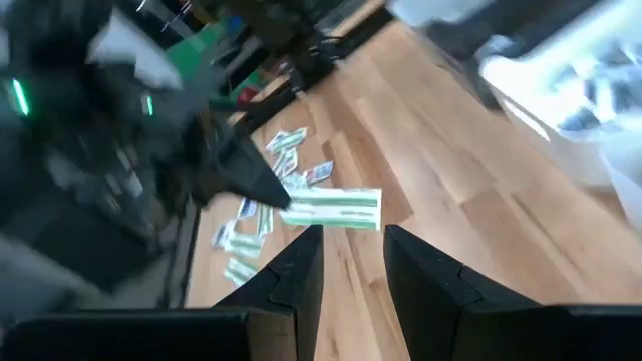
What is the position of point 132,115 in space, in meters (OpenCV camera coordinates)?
(-0.156, -0.051, 0.258)

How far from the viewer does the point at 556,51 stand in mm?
311

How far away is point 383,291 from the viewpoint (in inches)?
13.02

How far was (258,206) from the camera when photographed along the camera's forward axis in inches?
22.40

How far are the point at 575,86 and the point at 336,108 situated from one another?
0.370m

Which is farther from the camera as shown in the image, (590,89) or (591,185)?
(590,89)

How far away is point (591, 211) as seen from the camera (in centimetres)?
25.9

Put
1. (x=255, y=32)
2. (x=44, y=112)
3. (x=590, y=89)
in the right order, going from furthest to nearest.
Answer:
(x=255, y=32), (x=590, y=89), (x=44, y=112)

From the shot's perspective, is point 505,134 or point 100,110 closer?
point 100,110

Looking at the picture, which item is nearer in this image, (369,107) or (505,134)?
(505,134)

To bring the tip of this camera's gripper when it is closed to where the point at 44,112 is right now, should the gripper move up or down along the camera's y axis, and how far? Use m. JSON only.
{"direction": "up", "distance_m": 0.064}

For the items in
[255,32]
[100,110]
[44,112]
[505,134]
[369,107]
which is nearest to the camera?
[44,112]

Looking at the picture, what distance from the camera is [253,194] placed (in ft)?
0.906

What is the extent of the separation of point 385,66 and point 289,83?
0.872ft

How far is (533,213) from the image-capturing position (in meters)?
0.285

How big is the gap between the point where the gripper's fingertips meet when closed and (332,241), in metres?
0.311

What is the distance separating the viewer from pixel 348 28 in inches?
29.85

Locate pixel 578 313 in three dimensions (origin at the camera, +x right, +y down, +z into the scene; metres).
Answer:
(0.027, 0.014, 0.035)

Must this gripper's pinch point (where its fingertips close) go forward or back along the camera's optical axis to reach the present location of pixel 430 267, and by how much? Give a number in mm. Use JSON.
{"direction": "back", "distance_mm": 36}

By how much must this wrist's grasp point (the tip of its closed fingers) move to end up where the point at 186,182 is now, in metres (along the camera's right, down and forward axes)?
(-0.130, -0.016, 0.165)

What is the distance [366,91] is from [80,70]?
419mm

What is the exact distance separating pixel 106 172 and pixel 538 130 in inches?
13.53

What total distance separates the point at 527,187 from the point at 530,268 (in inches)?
3.14

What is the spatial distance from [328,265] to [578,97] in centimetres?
30.5

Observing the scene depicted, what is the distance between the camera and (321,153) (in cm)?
54.4

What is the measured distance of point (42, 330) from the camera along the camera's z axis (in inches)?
1.37

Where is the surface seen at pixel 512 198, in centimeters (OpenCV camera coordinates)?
(17.5, 1.7, 30.4)
